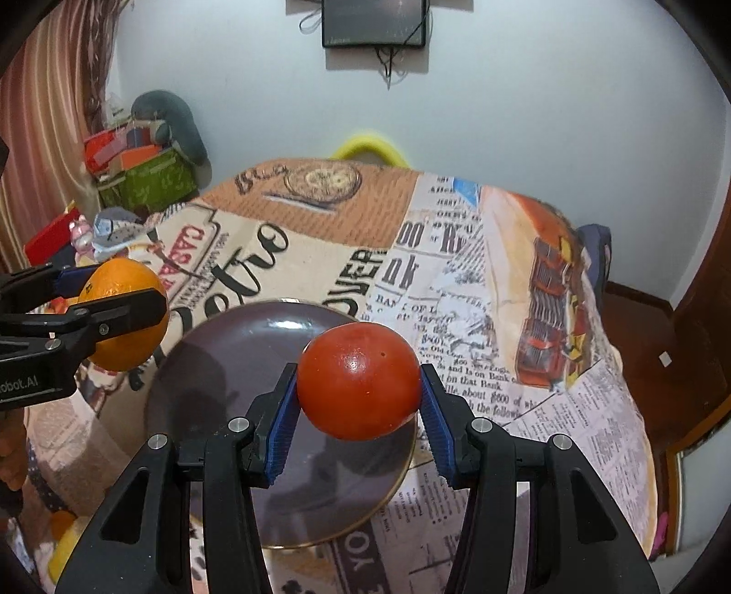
Find the true width of the red tomato located at 359,374. Answer in a sentence.
Answer: The red tomato located at 359,374 is roughly 46mm across.
Which is farther away in this picture, the red tomato located at 359,374 or the printed newspaper-style cloth located at 475,273? Answer in a sentence.
Answer: Between the red tomato located at 359,374 and the printed newspaper-style cloth located at 475,273, the object deeper in the scene is the printed newspaper-style cloth.
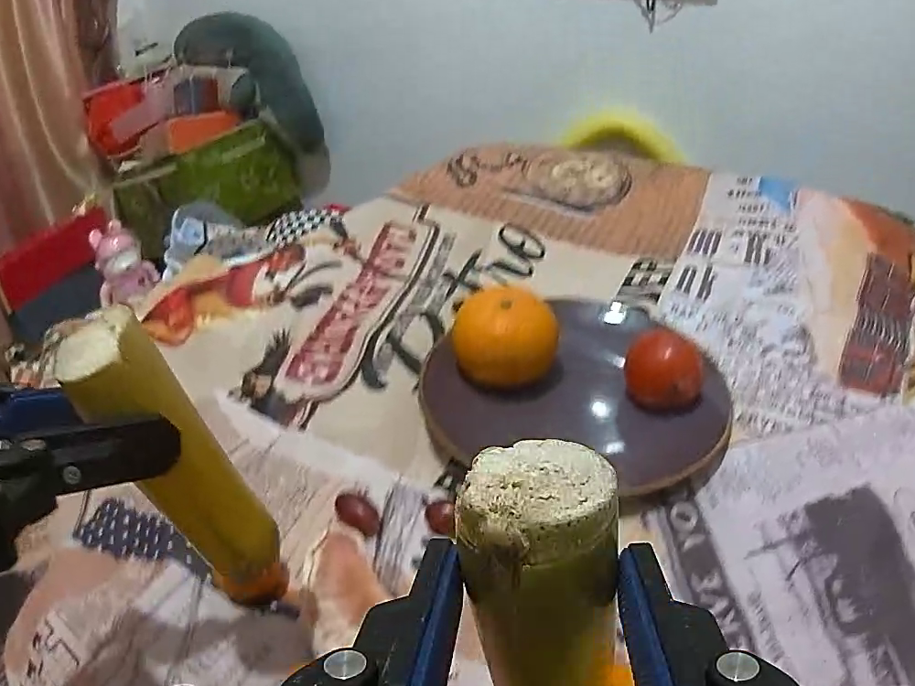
Find the true width of the orange located at 507,329. Answer in a sentence.
Answer: The orange located at 507,329 is roughly 66mm across.
